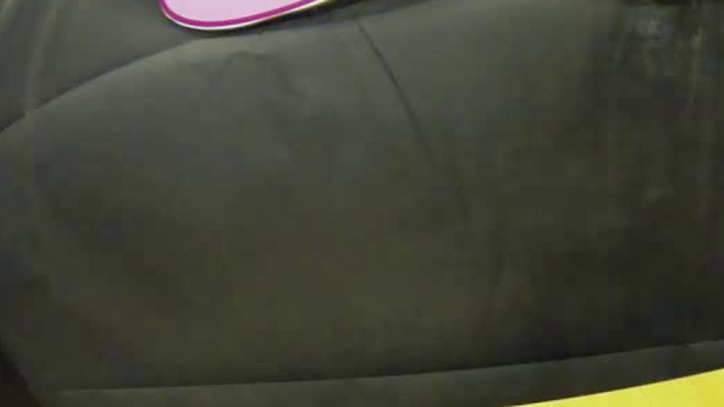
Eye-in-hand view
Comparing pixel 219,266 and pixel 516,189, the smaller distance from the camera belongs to pixel 516,189.
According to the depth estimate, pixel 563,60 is 27.8 cm from the camera.
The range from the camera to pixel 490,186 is 31.7 cm.
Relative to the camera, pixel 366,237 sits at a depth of 34.1 cm.
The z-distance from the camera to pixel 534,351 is 34.8 cm.
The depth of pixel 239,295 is 36.9 cm.
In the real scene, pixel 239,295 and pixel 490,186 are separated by 23.4 cm, point to point.
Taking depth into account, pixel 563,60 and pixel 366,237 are 21.0 cm apart.
